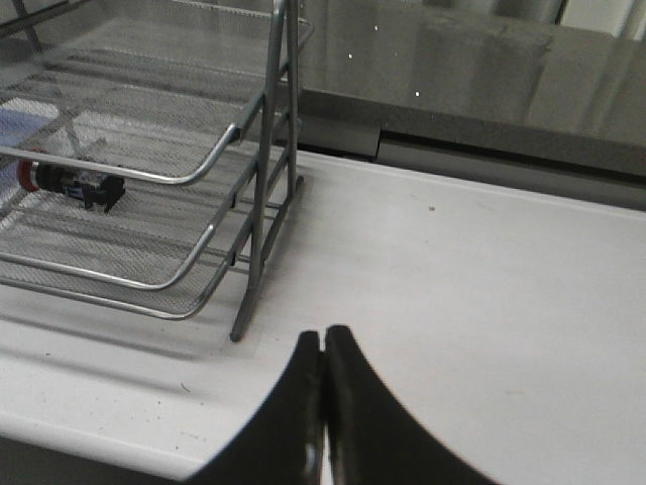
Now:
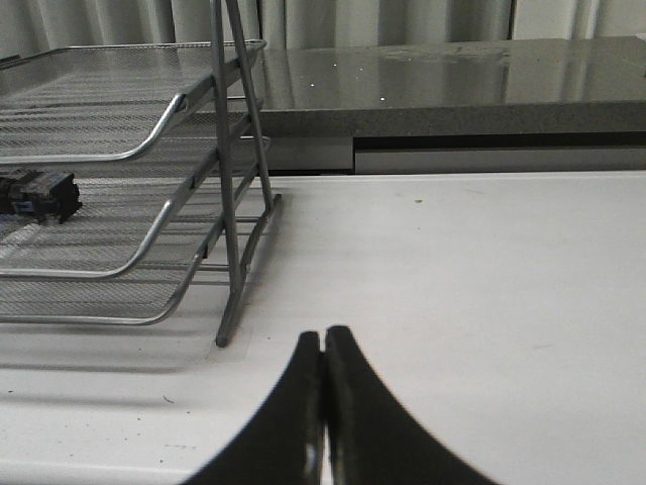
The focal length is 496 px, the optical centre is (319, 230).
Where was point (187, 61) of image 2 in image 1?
[232, 28]
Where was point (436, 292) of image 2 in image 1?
[432, 316]
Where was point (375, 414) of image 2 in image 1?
on the gripper
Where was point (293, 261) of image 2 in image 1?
[306, 256]
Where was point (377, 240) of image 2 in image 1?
[386, 247]
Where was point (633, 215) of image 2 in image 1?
[626, 263]
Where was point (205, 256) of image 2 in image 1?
[233, 262]
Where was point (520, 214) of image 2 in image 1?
[523, 242]
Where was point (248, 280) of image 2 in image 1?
[264, 272]
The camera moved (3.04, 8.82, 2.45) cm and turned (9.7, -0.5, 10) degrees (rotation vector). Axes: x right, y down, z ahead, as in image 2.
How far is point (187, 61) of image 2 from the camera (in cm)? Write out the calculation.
In image 1: (232, 28)
Lens distortion: small
Corrected for the turn = (232, 28) rotated by (-9.7, 0.5, -10) degrees = (216, 137)
Disparity in y = 137 - 61 = 76 px
Pixels from centre = 137 - 230 = -93 px
Depth = (focal length * move down - pixels from centre * move ahead) / disparity = (496 * 8.82 - (-93) * 2.45) / 76 = (4374.72 - (-227.85)) / 76 = 4602.57 / 76 = 60.6 cm
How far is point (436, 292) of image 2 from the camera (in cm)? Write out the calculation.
In image 1: (432, 316)
Lens distortion: small
Corrected for the turn = (432, 316) rotated by (-9.7, 0.5, -10) degrees = (463, 383)
Disparity in y = 383 - 292 = 91 px
Pixels from centre = 383 - 230 = 153 px
Depth = (focal length * move down - pixels from centre * move ahead) / disparity = (496 * 8.82 - 153 * 2.45) / 91 = (4374.72 - 374.85) / 91 = 3999.87 / 91 = 44.0 cm
